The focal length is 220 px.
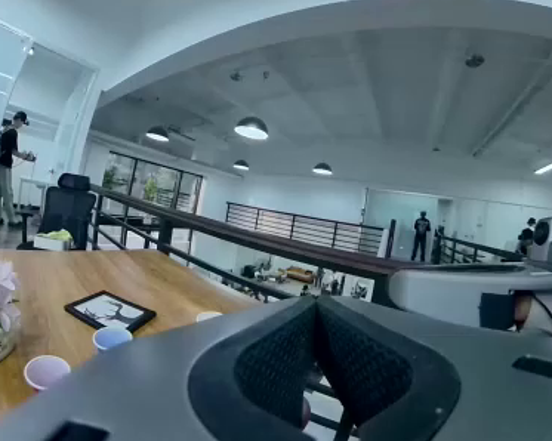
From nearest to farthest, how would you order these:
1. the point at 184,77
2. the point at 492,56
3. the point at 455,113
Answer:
the point at 492,56 < the point at 455,113 < the point at 184,77

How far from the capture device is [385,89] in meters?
3.234

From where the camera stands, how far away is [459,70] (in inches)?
85.68

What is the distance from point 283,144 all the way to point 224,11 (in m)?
5.048

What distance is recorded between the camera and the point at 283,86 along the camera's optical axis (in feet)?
12.525

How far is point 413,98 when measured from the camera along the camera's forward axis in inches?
127.24

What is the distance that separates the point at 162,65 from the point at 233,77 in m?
1.626

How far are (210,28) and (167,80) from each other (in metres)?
3.757

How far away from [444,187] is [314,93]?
3784mm

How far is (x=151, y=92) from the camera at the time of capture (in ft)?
15.369

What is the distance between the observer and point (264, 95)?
4289 mm

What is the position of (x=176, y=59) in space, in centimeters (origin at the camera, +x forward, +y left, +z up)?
(154.6, 87.9, 130.0)

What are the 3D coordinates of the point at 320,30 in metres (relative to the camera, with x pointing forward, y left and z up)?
(1.014, -0.226, 1.111)

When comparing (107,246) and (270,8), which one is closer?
(270,8)

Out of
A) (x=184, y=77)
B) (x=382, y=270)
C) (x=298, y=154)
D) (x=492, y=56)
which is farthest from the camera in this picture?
(x=298, y=154)

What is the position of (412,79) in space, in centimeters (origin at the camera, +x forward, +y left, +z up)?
(276.2, -217.1, 228.4)

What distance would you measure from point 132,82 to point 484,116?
576.6 centimetres

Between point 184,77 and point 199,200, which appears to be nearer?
point 184,77

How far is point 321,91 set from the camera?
12.396ft

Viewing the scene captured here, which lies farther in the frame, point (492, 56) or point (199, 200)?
point (199, 200)

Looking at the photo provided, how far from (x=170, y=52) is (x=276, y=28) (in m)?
1.010

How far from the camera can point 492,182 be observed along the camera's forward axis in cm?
390.5

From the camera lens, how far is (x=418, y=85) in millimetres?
2847
